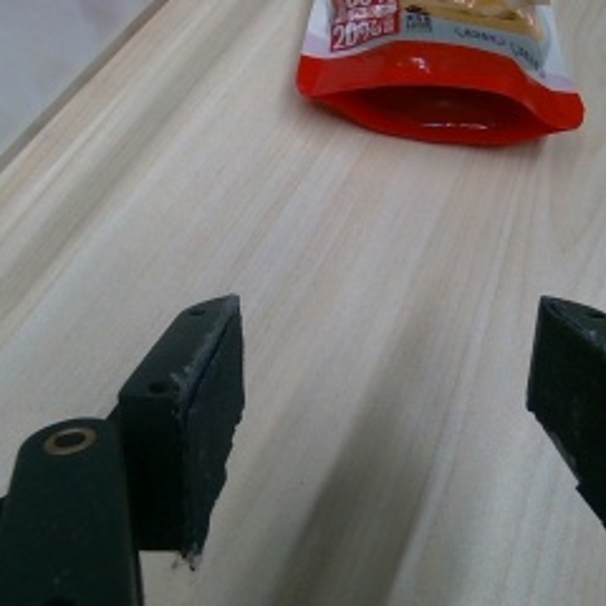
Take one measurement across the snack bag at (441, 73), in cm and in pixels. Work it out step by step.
True size ≈ 9.2 cm
Edges: (299, 73), (566, 73)
Size in the image = 566 − 299 = 267 px
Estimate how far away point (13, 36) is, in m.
0.127
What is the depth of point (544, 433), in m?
0.137
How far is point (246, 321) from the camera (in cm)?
14.0
